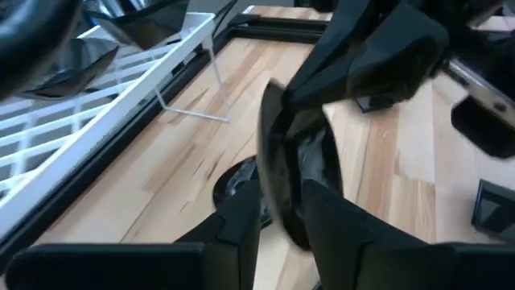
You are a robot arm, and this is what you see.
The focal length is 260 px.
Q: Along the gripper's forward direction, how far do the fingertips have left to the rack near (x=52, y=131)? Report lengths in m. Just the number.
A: 0.093
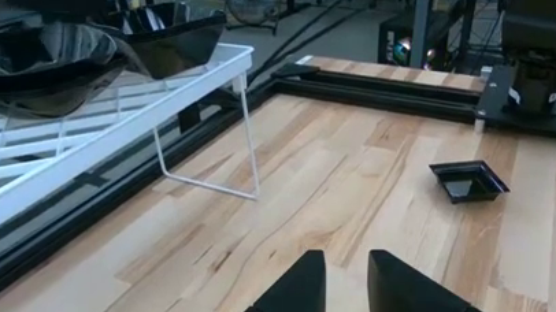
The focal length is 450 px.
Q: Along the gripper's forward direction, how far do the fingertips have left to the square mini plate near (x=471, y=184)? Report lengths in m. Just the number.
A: 0.338
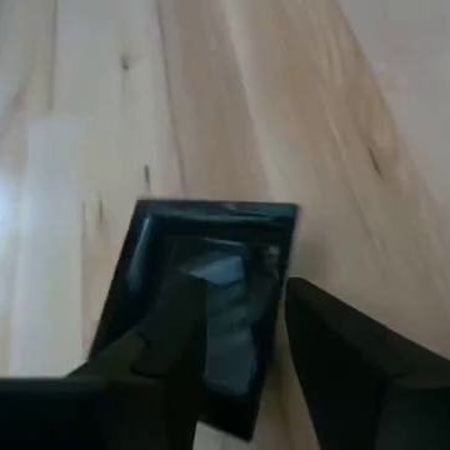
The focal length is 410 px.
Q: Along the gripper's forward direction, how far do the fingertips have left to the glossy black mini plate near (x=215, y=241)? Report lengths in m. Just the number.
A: 0.020
